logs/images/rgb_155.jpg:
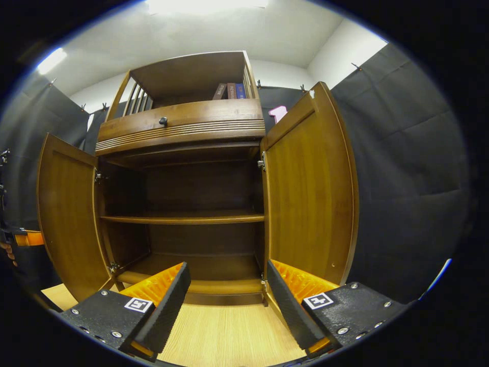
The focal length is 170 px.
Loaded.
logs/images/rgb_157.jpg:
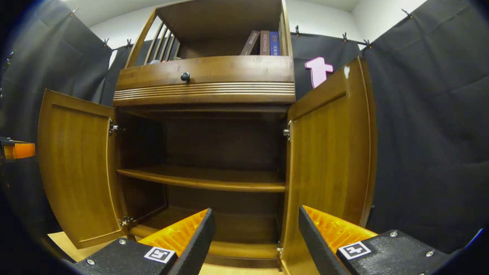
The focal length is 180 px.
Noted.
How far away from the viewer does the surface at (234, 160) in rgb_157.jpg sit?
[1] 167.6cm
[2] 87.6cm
[2]
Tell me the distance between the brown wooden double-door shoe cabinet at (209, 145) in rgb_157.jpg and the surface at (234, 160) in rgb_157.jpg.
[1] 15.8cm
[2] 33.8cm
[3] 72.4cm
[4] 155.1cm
[1]
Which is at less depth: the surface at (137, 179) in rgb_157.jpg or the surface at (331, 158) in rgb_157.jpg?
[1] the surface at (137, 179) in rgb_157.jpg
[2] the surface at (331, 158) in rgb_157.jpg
[2]
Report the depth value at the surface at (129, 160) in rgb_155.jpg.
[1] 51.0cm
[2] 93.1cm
[1]
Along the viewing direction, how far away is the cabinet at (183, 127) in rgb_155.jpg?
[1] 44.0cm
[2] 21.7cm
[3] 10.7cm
[1]
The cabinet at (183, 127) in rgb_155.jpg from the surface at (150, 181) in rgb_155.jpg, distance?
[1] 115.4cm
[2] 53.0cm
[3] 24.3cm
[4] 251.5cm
[2]
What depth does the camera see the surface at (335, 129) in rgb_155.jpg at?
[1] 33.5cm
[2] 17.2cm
[2]
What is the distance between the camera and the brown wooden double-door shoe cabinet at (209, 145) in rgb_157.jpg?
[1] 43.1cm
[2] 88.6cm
[2]
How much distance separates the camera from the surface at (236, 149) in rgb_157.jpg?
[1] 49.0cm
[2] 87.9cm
[2]
